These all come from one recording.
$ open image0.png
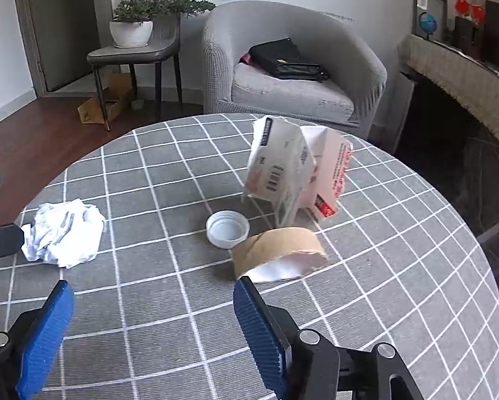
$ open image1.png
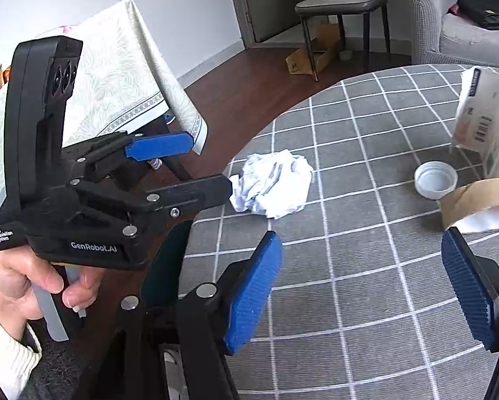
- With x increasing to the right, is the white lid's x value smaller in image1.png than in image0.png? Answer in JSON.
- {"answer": "no"}
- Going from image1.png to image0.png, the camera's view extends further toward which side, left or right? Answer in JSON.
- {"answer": "right"}
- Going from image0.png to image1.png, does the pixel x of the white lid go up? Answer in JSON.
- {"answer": "yes"}
